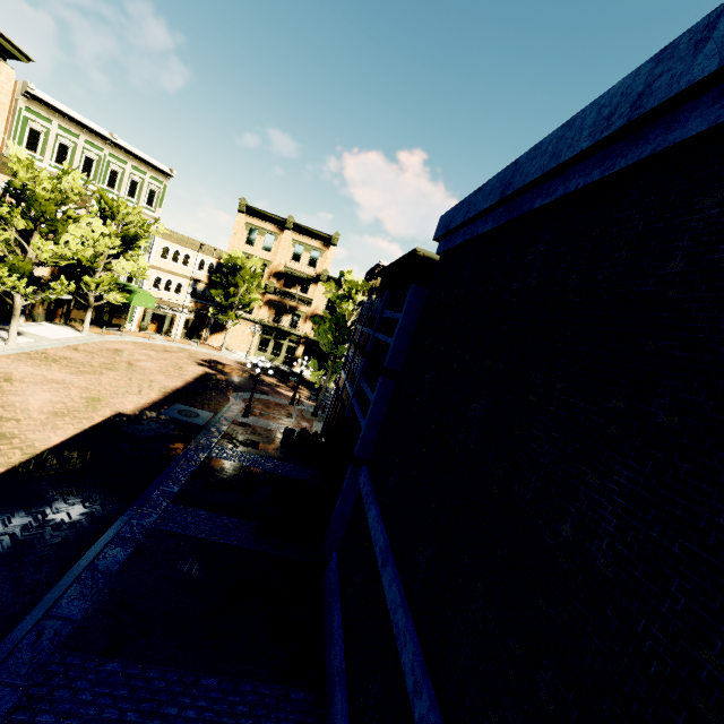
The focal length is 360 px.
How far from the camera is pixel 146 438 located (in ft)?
49.4

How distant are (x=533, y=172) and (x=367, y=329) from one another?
468 inches

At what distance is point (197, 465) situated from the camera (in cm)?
1401

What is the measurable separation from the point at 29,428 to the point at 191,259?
25331 mm

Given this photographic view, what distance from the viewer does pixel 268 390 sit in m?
28.6

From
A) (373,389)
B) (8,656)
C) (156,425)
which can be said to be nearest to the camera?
(8,656)

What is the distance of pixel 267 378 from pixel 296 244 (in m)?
15.6

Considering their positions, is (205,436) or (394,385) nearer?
(394,385)

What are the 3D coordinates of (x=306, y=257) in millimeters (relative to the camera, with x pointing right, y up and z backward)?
(-6057, 11319, -39156)

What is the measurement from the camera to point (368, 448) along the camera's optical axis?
1079 centimetres

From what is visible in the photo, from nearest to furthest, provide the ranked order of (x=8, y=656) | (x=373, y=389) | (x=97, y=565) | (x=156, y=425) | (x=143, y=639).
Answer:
(x=8, y=656), (x=143, y=639), (x=97, y=565), (x=373, y=389), (x=156, y=425)

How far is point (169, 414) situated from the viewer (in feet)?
59.2

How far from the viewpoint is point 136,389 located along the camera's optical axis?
19.9 metres

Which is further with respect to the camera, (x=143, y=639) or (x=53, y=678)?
(x=143, y=639)

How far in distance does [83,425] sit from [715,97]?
18.6 metres

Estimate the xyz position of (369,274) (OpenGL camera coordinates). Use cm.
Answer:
(96, 1140, -4706)

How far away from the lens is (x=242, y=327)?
129 feet

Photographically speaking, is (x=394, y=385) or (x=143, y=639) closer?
(x=143, y=639)

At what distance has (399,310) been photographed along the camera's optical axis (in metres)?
11.6

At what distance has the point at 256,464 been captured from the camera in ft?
51.4

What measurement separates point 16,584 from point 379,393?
29.7ft

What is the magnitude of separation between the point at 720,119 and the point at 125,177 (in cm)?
3541

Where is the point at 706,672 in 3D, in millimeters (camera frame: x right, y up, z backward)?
(1843, -1661, -1937)
